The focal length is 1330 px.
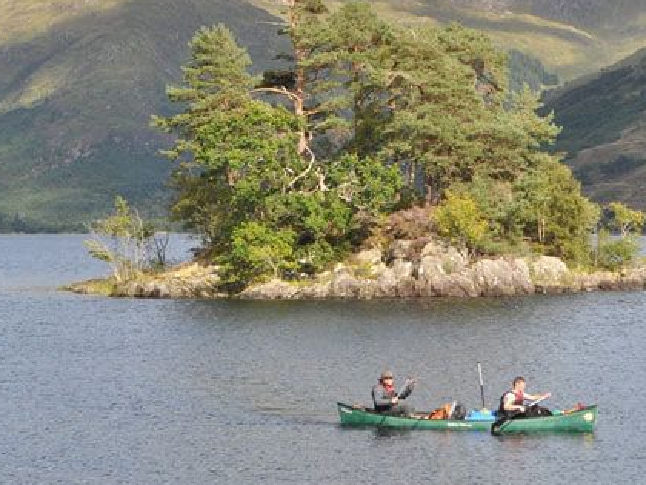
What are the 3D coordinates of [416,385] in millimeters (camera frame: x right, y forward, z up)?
(5412, 78135, -8343)

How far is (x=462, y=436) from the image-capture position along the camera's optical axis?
6432 centimetres

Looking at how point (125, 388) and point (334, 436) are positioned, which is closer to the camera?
point (334, 436)

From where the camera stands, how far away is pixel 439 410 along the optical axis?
215 ft

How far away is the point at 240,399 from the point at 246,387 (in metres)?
4.26

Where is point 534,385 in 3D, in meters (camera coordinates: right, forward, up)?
(12.59, 80.20, -8.53)

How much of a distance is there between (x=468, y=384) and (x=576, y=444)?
17298 millimetres

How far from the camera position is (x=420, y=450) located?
61508mm

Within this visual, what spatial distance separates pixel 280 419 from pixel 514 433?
12.0m

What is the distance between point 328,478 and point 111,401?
22903mm

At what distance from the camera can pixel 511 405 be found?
6432cm

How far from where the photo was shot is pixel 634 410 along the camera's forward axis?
233 feet

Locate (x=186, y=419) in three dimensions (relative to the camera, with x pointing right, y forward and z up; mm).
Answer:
(-7042, 68797, -9151)

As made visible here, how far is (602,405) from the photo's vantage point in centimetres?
7242

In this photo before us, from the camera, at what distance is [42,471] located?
185 ft

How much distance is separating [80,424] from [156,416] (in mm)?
4160

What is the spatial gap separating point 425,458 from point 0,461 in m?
18.8

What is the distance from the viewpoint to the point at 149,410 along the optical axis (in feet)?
235

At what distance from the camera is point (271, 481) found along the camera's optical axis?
54818 millimetres

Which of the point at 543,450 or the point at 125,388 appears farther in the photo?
the point at 125,388

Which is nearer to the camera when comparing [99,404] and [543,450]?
[543,450]
